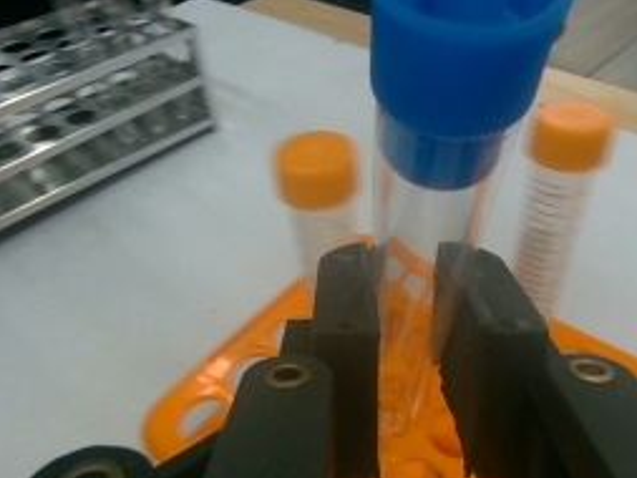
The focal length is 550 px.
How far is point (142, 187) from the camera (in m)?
0.350
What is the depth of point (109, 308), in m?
0.280
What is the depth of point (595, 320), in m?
0.262
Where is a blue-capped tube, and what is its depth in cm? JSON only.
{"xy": [462, 46], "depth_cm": 4.1}
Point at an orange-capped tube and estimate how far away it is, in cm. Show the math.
Location: (318, 152)
Edge pixels: (290, 210), (353, 210)
Apparent span = 353 - 290 = 63 px
Physical span ≈ 1.6 cm
Depth = focal length * physical span / apparent span = 550 * 1.6 / 63 = 14.0 cm
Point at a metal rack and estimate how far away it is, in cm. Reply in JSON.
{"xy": [39, 116], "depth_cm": 32.1}
